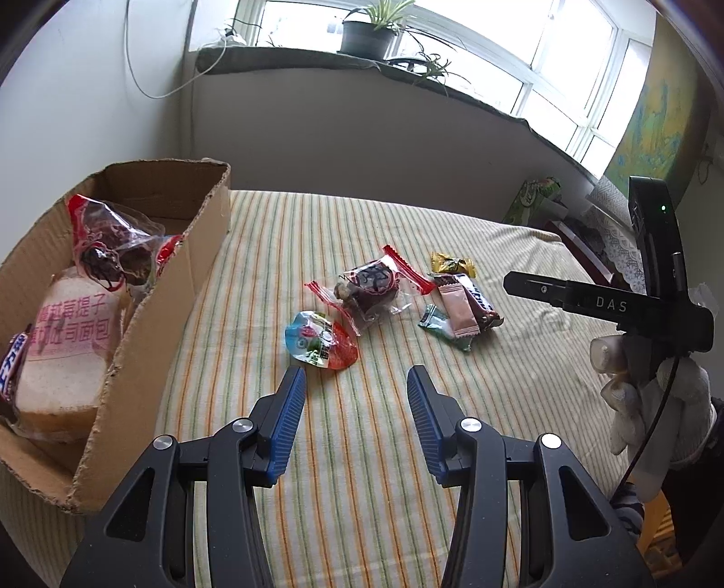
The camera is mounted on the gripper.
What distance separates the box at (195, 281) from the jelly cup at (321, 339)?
~96 mm
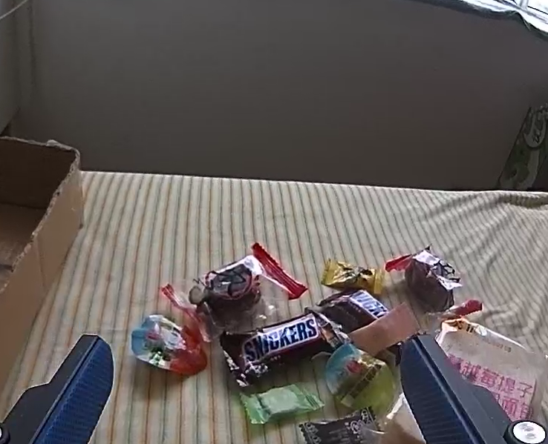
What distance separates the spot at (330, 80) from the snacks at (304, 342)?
~653 mm
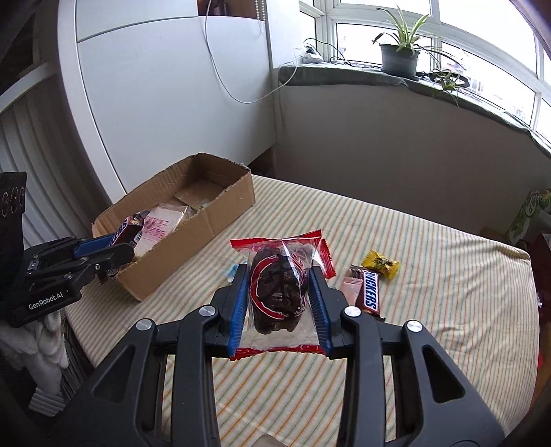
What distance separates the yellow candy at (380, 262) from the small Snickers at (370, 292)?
~53 mm
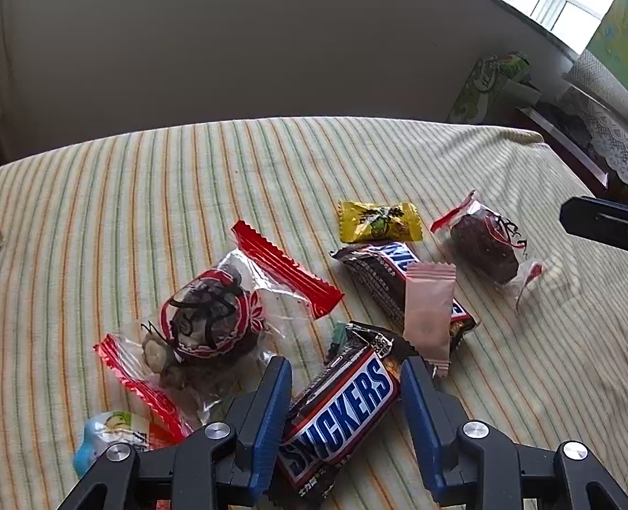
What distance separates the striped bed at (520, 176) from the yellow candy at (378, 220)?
~213 mm
